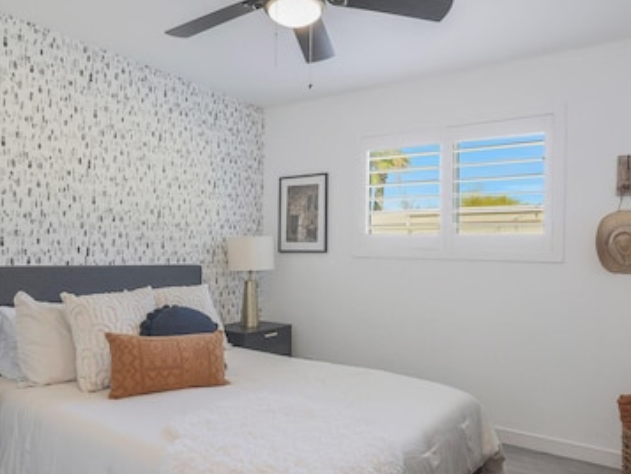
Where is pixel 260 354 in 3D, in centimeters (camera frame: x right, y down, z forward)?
(-38, 81, 344)

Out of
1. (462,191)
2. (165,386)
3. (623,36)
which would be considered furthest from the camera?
(462,191)

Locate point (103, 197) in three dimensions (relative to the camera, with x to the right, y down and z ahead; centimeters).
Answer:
(-143, -26, 345)

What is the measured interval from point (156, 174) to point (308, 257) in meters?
1.47

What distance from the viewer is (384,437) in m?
1.90

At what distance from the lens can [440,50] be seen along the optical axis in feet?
11.1

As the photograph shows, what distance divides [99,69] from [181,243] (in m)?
1.35

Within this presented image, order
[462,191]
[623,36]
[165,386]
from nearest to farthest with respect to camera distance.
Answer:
[165,386] → [623,36] → [462,191]

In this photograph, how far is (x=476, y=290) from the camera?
3643 mm

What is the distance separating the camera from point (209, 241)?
14.0 feet

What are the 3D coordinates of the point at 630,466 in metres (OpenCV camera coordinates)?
(1.73, 1.26, 2.75)

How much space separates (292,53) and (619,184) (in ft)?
7.29

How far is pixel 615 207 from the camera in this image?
3.19m

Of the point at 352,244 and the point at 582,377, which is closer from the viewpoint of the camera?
the point at 582,377

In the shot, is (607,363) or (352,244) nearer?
(607,363)

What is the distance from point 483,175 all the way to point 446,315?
105cm

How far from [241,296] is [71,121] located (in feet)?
6.71

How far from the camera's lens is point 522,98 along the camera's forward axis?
139 inches

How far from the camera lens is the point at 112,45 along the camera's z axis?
3380 mm

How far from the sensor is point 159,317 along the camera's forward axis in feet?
9.29

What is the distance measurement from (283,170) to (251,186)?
1.08ft

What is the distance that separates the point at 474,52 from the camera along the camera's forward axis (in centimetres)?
341
